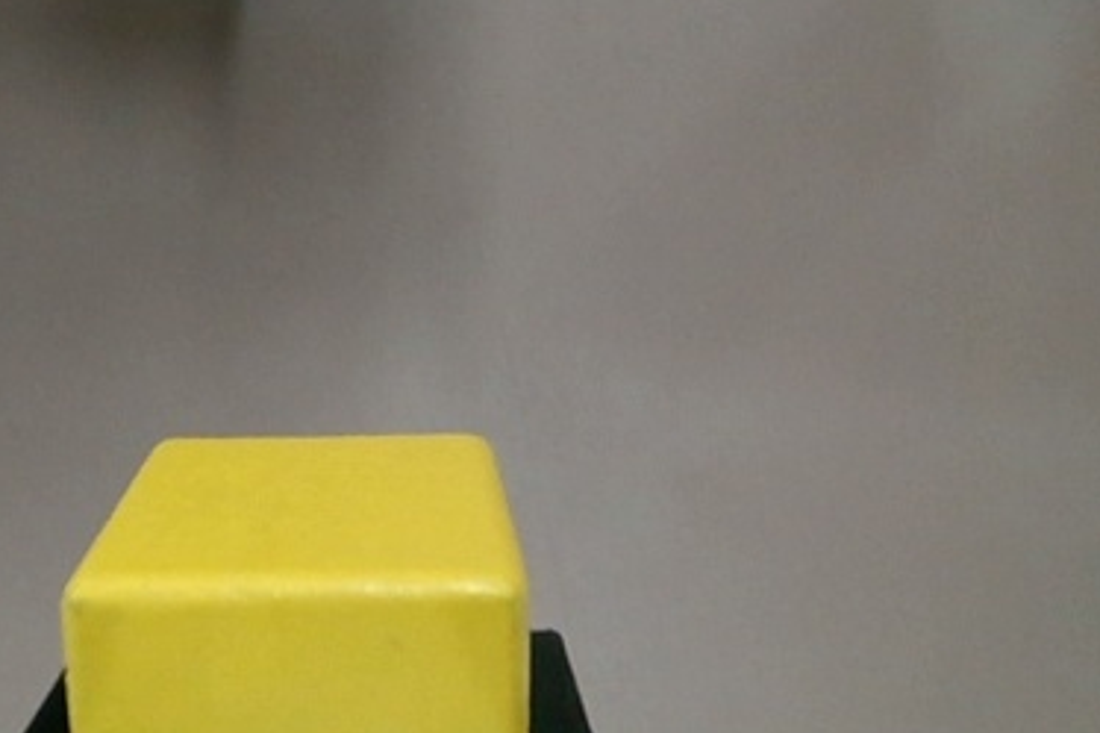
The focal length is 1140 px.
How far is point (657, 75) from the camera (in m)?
0.42
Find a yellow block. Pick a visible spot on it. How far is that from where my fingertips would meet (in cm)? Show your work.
Where the fingertips would meet: pixel (320, 687), depth ≈ 16.4 cm
Yellow block: pixel (292, 613), depth ≈ 12.3 cm
Ahead = object depth - fingertip depth = 12.3 - 16.4 = -4.1 cm
Right of the fingertips ≈ 0.0 cm
Down from the fingertips ≈ -2.3 cm
Distance = √(ahead² + right² + down²) = √((-4.1)² + 0.0² + (-2.3)²) = 4.7 cm
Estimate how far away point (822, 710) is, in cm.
42.1
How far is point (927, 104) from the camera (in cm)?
42.4
